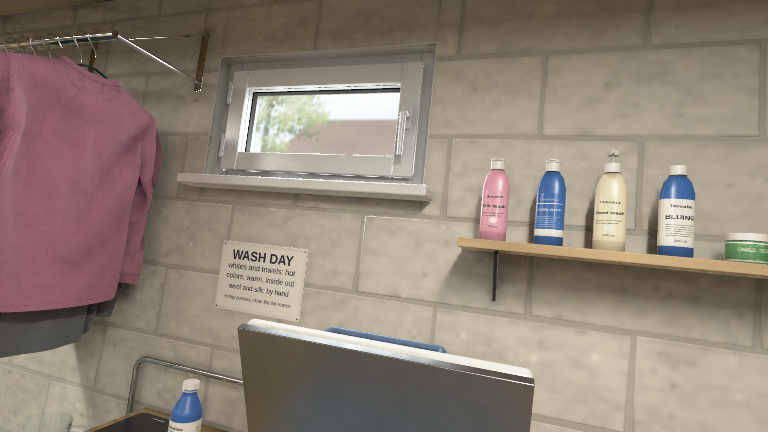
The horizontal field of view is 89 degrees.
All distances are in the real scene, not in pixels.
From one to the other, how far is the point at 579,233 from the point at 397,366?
1.819 ft

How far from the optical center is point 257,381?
796mm

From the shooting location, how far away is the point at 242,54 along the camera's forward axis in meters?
1.302

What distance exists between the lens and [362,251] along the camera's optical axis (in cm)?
108.8

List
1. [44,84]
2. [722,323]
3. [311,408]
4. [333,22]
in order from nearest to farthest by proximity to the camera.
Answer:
[311,408] → [722,323] → [44,84] → [333,22]

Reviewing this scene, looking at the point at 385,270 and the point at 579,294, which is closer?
the point at 579,294

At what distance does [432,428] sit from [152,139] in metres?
1.173

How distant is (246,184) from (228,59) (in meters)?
0.506

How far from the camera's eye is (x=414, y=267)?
3.406 ft

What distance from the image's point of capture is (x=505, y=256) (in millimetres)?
972

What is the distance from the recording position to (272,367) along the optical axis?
774 millimetres

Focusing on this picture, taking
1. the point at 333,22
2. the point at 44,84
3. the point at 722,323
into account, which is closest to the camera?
the point at 722,323

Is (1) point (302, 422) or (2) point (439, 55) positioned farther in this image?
(2) point (439, 55)

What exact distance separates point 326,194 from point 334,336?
0.493 meters

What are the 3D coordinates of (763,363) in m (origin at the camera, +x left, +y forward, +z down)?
(-0.778, 0.797, 0.302)

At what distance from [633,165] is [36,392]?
2.044m

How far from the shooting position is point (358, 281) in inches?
42.57

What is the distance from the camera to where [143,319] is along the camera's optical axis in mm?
1294

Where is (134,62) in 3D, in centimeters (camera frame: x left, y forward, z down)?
(93.1, 145.1, -57.3)

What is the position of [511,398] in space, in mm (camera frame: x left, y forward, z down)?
(-205, 624, 293)

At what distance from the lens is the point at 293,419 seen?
2.586ft

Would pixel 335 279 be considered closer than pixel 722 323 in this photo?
No

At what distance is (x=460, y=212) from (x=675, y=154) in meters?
0.501
